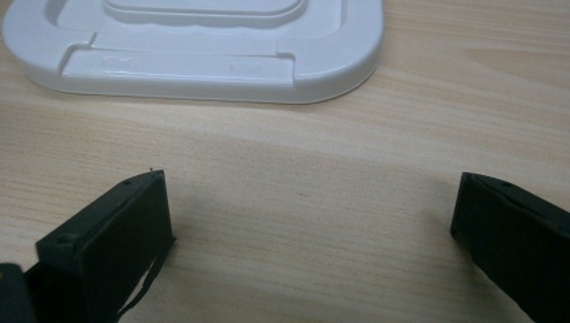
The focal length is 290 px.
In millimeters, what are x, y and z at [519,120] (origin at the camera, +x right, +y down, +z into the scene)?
(96, -17, 118)

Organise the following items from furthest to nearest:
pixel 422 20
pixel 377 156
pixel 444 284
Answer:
pixel 422 20, pixel 377 156, pixel 444 284

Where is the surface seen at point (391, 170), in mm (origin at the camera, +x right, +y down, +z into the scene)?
(40, 3, 108)

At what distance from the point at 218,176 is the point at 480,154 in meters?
0.100

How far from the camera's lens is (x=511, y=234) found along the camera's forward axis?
0.065m

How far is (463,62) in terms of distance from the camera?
0.133 m

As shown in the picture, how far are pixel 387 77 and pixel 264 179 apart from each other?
7.2 centimetres

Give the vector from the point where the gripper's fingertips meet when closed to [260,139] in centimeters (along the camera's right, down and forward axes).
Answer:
(-1.8, -1.5, 0.2)

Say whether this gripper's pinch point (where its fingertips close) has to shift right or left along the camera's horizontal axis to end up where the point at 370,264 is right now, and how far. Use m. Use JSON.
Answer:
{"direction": "right", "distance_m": 0.019}

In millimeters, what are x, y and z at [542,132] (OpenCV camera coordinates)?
(103, -11, 116)

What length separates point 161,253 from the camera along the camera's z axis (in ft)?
0.301

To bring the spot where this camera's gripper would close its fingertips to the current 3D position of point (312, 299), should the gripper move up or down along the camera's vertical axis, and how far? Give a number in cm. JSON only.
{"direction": "down", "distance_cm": 3.6}

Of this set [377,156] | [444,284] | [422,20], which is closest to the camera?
[444,284]

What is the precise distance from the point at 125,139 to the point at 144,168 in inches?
0.64

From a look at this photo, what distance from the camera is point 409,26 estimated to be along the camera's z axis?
0.143 metres

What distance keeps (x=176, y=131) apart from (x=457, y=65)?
0.415 ft

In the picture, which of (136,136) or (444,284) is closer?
(444,284)

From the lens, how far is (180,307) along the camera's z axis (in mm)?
88

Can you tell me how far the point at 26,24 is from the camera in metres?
0.125

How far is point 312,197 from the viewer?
103 millimetres

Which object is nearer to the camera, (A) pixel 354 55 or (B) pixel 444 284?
(B) pixel 444 284

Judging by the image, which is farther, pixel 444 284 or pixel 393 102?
pixel 393 102

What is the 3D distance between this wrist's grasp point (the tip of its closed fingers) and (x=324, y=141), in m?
0.016

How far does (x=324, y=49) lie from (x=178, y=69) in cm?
6.0

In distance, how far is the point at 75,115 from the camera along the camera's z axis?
0.120 m

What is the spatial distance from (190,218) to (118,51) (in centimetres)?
7.7

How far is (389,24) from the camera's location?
0.144m
